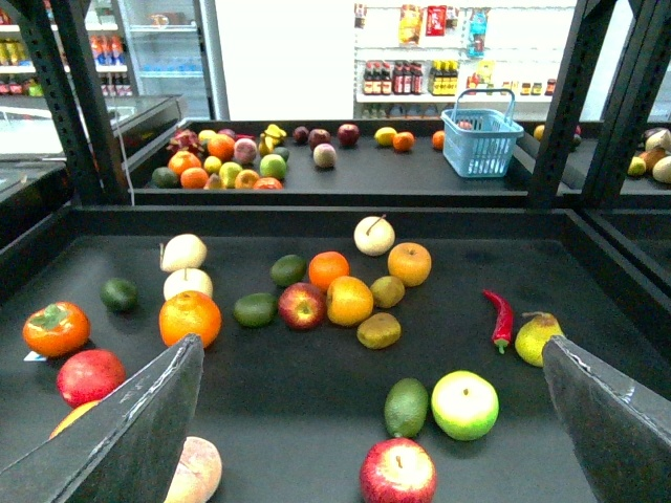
| TCP centering move for the red apple seen at x=396, y=472 (centimetres; positive means left and up) | [-5.6, -34.5] |
| the red apple seen at x=396, y=472 ahead of fingertips along the gripper's axis (centimetres) | 18.9 |
